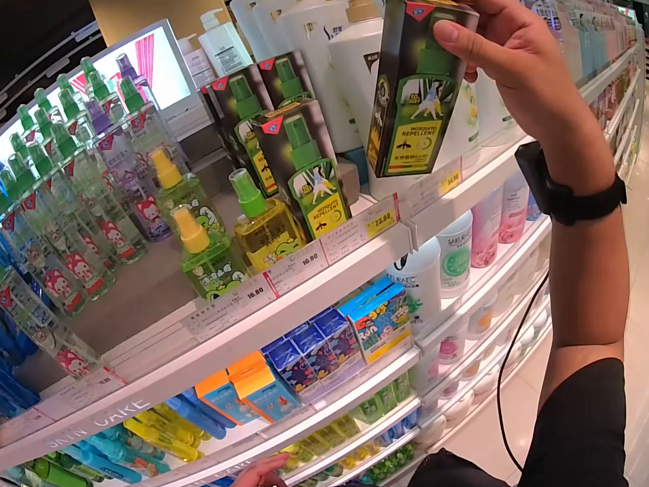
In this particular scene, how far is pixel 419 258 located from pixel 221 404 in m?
0.372

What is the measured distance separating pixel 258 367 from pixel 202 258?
0.687 feet

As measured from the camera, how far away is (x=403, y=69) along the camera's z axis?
178 mm

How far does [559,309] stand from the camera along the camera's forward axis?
9.71 inches

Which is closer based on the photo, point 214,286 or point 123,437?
point 214,286

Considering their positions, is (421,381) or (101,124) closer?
(101,124)

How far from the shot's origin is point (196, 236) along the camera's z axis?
0.258 metres

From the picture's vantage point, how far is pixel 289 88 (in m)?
0.328

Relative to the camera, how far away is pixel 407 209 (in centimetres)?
34.1

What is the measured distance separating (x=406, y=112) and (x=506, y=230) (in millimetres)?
508

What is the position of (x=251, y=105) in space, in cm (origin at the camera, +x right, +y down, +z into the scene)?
(-7.8, -15.1, 30.9)

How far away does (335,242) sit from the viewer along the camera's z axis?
1.009 feet

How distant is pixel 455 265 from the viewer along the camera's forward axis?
1.655 feet

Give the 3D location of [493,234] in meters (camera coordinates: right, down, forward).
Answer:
(0.329, -0.016, 0.541)

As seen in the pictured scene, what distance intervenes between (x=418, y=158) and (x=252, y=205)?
15.4 centimetres

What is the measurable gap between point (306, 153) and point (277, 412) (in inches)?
14.95

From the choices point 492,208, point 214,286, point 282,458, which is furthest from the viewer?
point 492,208

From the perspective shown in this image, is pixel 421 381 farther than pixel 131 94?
Yes

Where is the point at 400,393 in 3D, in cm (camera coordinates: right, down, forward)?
(18.1, 34.7, 64.6)

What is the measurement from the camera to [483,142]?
1.285 ft

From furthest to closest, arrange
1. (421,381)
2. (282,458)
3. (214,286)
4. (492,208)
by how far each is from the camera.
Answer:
(421,381) → (492,208) → (282,458) → (214,286)

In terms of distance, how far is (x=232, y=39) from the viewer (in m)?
0.552

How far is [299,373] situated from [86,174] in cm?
39.0
